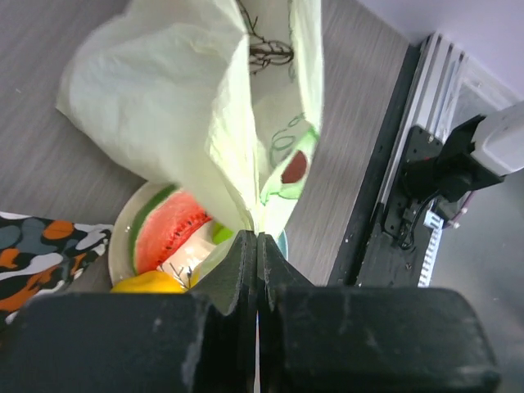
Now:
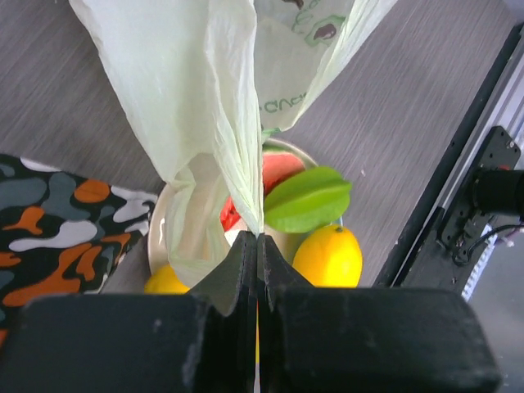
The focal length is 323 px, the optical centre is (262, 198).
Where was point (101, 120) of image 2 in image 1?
[62, 172]
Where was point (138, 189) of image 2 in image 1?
[97, 223]
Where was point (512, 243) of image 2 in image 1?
[457, 224]
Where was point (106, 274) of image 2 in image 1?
[62, 280]
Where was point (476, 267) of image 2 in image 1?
[428, 251]
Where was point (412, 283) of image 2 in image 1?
[368, 274]
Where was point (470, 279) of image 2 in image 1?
[425, 263]
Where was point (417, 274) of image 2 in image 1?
[371, 265]
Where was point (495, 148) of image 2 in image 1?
[418, 144]
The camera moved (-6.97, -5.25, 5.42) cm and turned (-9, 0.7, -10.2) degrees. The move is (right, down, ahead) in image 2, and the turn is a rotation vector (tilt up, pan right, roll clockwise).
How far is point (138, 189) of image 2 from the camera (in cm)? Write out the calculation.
Match in image 1: (97, 223)
Lens distortion: small
With the camera's turn undone = (97, 223) rotated by (9, -0.7, 10.2) degrees = (93, 142)
Shift in y = 142 - 189 = -47 px
Pixels from centre = 142 - 198 = -56 px
Depth = (focal length * move down - pixels from centre * move ahead) / shift = (323 * (-5.25) - (-56) * 5.42) / (-47) = (-1695.75 - (-303.52)) / (-47) = -1392.23 / (-47) = 29.6 cm
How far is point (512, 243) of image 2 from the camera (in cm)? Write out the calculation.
Match in image 1: (457, 224)
Lens distortion: small
With the camera's turn undone = (457, 224) rotated by (9, -0.7, 10.2) degrees = (447, 207)
Shift in x = 447 - 512 = -65 px
Pixels from centre = 447 - 262 = 185 px
Depth = (focal length * move right - pixels from centre * move ahead) / shift = (323 * (-6.97) - 185 * 5.42) / (-65) = (-2251.31 - 1002.7) / (-65) = -3254.01 / (-65) = 50.1 cm
